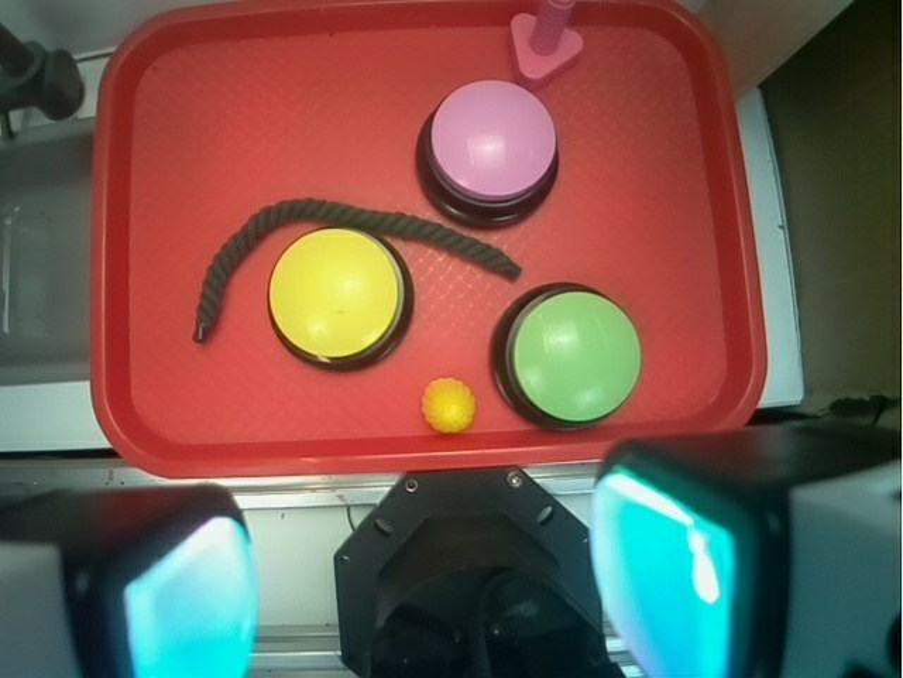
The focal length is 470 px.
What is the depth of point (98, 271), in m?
0.266
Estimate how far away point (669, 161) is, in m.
0.297
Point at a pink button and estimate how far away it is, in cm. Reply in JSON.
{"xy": [494, 144], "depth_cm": 26.2}
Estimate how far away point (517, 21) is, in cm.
28.7
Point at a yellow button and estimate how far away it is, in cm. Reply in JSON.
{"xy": [339, 294], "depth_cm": 25.1}
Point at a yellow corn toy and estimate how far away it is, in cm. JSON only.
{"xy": [449, 403], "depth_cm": 26.0}
